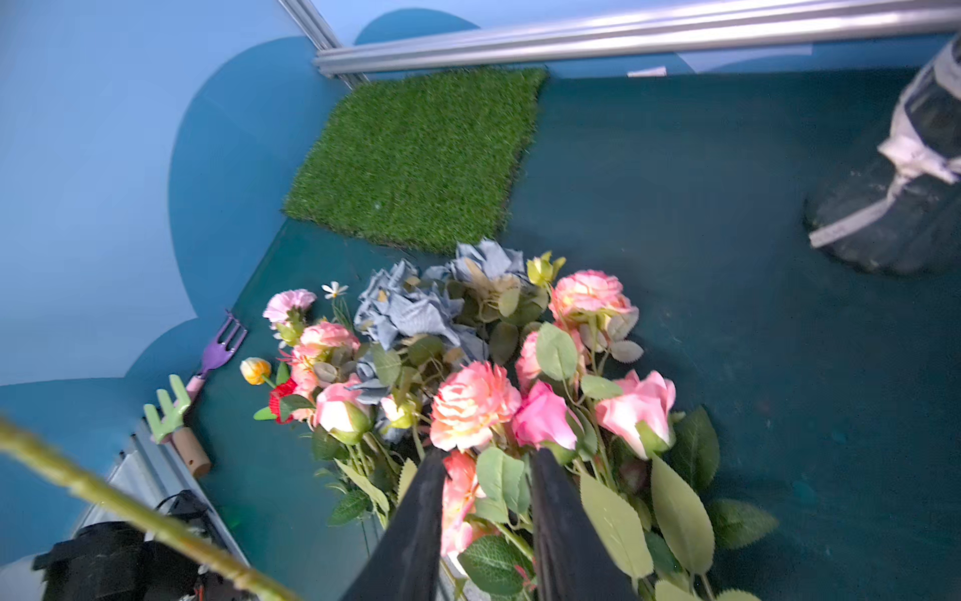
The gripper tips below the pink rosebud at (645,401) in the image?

yes

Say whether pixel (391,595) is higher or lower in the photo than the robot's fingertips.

lower

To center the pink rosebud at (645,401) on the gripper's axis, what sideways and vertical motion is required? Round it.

right: 12 centimeters / down: 11 centimeters

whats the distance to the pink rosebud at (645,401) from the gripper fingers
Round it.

21 centimeters

